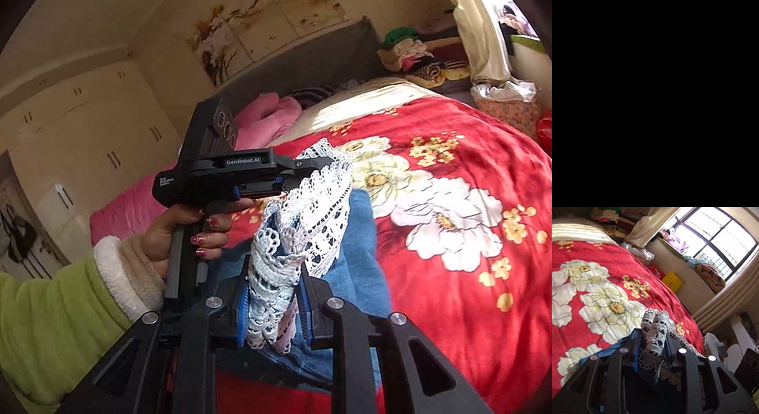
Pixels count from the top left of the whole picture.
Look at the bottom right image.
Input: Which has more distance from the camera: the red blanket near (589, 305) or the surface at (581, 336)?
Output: The red blanket near (589, 305), by depth.
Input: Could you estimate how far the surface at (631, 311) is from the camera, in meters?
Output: 0.237 meters.
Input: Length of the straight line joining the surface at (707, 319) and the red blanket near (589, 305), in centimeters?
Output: Around 146.9 centimeters, point to point.
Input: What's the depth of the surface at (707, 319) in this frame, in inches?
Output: About 51.7 inches from the camera.
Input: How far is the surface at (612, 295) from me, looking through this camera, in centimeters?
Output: Depth: 22.8 centimeters.
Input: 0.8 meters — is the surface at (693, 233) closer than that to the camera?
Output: no
